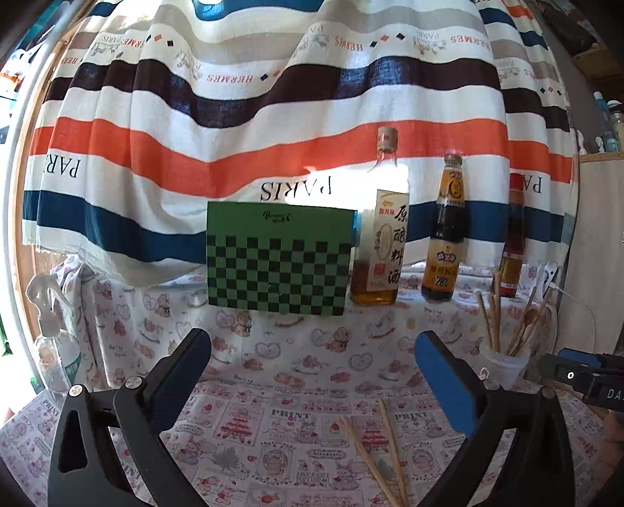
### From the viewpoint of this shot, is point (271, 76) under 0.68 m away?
Yes

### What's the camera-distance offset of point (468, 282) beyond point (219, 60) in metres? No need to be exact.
0.10 m

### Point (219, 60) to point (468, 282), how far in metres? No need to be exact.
0.68 m

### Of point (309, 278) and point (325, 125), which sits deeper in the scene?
Point (325, 125)

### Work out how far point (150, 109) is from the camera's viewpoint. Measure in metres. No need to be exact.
0.26 m

